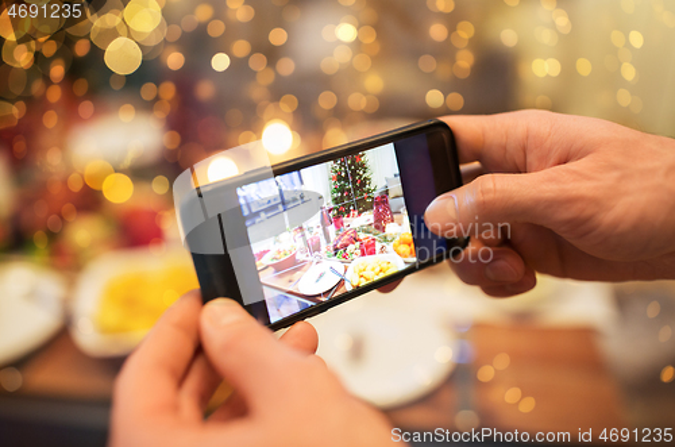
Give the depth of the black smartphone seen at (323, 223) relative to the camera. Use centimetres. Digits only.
17.6
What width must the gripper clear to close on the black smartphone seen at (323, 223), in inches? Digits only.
2.8
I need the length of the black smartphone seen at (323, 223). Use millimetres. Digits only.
132
